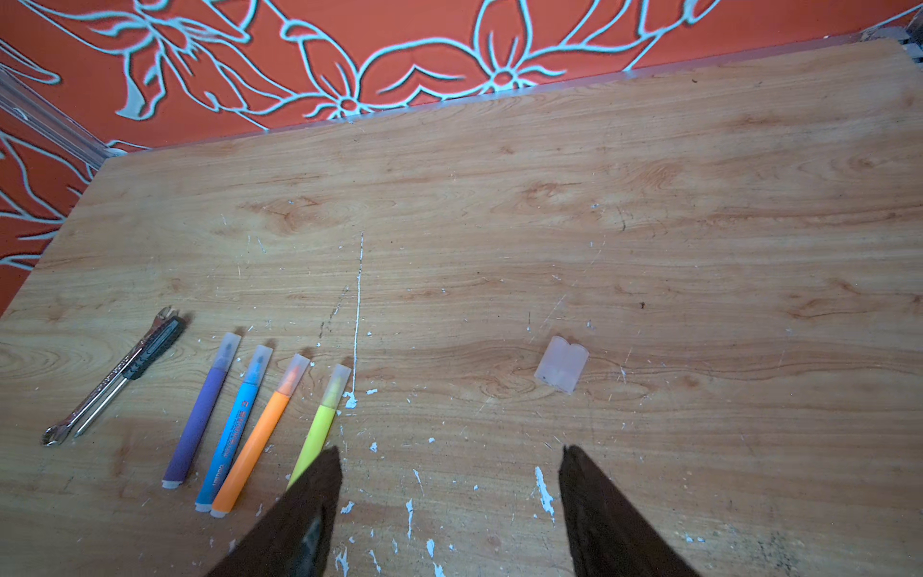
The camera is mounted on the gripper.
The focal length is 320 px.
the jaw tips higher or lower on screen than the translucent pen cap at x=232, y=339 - Lower
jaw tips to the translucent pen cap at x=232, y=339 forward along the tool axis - 0.22 m
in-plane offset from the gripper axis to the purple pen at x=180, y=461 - Left 0.24 m / down 0.19 m
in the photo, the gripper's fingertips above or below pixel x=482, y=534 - Above
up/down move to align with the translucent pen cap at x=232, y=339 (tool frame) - Down 0.12 m
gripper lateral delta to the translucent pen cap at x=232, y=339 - Left 0.23 m
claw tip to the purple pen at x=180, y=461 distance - 0.33 m
